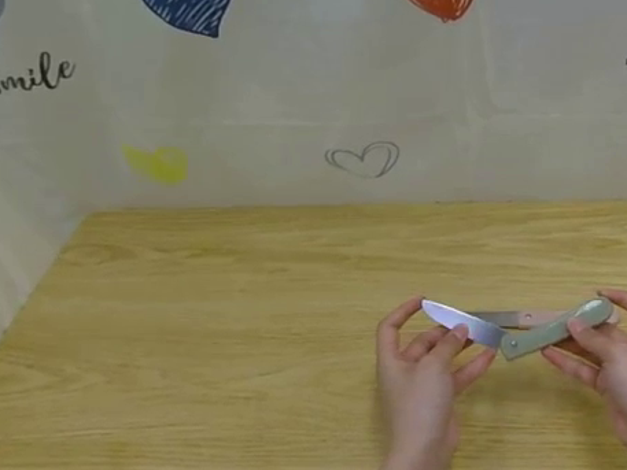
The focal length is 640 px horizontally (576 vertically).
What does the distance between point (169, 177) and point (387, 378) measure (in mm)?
421

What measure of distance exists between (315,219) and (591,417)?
39.9cm

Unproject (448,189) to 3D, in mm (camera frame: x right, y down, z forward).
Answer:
(157, -58, 743)

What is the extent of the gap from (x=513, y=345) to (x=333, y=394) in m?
0.192

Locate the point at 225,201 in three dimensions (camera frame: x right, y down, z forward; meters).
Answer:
(-0.104, -0.049, 0.838)

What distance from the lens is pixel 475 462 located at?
55.3cm

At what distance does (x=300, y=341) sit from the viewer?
26.86 inches

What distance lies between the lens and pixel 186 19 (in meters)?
0.575

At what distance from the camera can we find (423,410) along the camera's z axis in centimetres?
45.0

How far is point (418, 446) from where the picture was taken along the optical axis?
0.445 metres

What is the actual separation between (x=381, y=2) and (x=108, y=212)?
1.619 feet

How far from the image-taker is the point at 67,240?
0.851 metres

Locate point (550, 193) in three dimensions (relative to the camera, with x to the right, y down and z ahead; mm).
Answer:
(280, -52, 727)

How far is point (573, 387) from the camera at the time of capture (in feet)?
1.887

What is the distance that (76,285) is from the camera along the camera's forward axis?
2.598 feet

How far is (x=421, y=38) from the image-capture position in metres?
0.546
